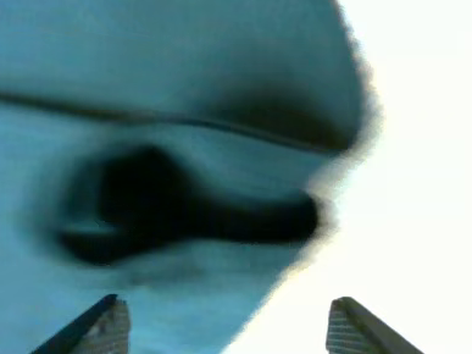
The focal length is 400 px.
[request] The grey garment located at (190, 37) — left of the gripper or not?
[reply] yes
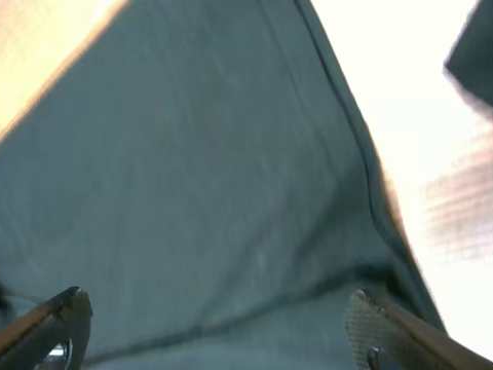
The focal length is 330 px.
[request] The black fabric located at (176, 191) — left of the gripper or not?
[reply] yes
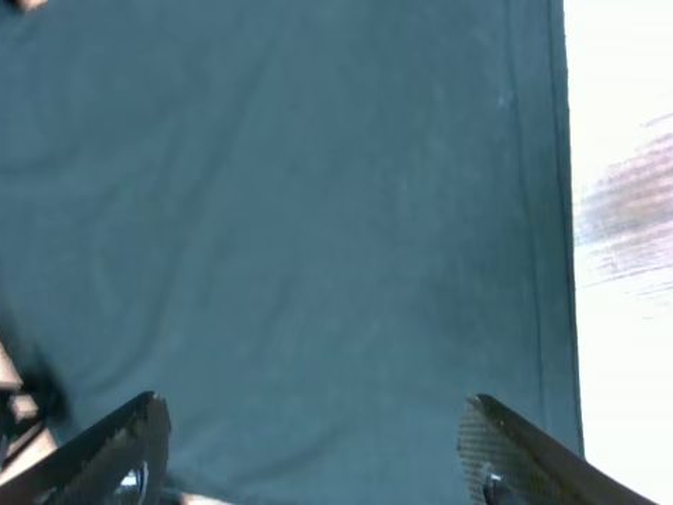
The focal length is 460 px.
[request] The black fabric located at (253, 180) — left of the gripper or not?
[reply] yes
